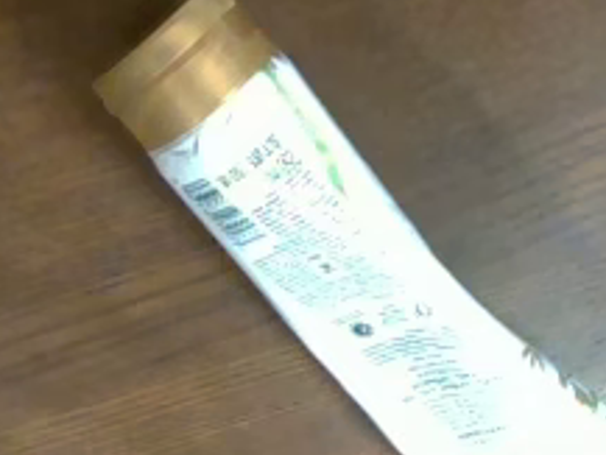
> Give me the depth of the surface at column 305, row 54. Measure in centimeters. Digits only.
29
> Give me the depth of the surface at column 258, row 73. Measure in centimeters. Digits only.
24
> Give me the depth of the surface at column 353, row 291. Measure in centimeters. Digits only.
26
